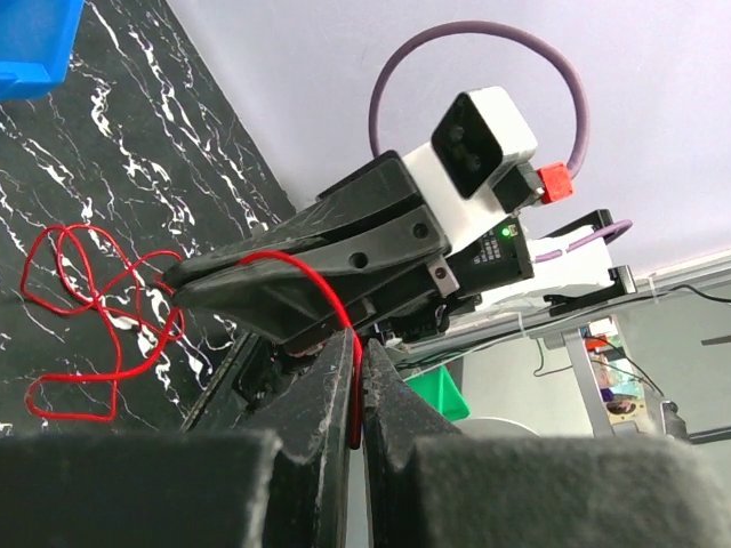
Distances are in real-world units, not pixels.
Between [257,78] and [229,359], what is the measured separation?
1.395 feet

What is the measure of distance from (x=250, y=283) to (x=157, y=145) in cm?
41.4

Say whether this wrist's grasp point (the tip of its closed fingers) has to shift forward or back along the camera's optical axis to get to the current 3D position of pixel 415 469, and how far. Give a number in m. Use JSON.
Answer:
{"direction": "back", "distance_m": 0.117}

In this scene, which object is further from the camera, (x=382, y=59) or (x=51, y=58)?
(x=382, y=59)

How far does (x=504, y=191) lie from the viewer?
24.1cm

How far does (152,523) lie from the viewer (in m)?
0.029

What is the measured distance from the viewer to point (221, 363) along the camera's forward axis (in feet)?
1.721

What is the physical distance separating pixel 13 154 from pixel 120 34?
23.2cm

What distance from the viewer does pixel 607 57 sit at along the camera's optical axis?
2.074 ft

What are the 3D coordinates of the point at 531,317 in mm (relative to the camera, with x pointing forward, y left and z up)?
(712, -240, -64)

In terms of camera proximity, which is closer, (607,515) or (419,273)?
(607,515)

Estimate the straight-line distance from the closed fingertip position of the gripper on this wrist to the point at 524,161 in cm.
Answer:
13.7

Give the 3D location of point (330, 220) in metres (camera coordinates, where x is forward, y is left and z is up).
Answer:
(0.229, 0.016, 0.024)

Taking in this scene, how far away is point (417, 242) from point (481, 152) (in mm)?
51

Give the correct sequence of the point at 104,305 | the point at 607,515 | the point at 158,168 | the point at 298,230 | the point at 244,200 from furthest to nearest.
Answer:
the point at 244,200, the point at 158,168, the point at 104,305, the point at 298,230, the point at 607,515

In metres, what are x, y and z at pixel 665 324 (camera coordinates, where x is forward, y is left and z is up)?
(2.320, -1.416, -0.240)

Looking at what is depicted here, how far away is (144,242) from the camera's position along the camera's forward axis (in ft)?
1.589

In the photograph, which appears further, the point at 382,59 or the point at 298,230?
the point at 382,59

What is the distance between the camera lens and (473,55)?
658 millimetres

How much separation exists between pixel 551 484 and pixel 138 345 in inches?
18.33

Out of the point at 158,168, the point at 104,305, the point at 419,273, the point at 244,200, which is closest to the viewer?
the point at 419,273

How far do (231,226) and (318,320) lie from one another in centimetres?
40.4

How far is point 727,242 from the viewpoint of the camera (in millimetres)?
725

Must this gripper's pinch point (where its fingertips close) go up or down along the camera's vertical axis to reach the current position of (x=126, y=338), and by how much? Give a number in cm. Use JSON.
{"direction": "down", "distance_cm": 3.8}

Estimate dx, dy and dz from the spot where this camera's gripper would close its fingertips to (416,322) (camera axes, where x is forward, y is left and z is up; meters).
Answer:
(0.224, -0.042, -0.017)

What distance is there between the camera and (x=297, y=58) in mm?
702

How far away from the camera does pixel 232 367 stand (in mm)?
540
